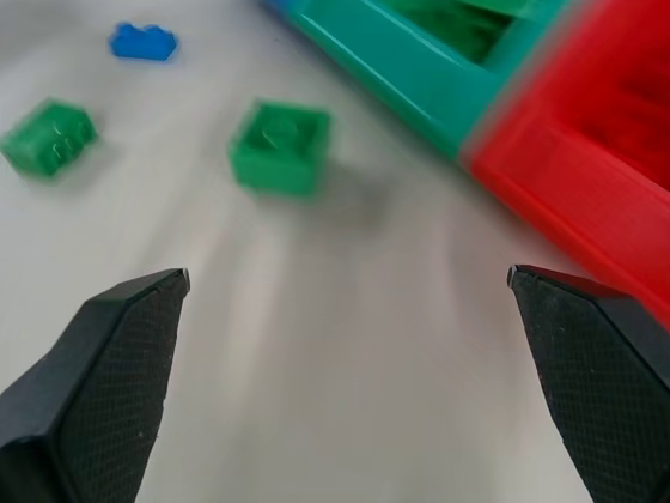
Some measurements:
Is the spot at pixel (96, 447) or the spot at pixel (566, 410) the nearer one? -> spot at pixel (96, 447)
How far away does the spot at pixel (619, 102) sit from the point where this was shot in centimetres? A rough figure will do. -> 16
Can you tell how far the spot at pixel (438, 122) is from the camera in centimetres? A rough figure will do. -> 17
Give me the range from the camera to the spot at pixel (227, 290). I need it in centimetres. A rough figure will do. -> 16
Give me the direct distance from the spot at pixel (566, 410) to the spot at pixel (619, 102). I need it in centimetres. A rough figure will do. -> 12
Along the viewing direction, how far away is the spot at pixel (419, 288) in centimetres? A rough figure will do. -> 16
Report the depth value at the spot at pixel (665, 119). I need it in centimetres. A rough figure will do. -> 15
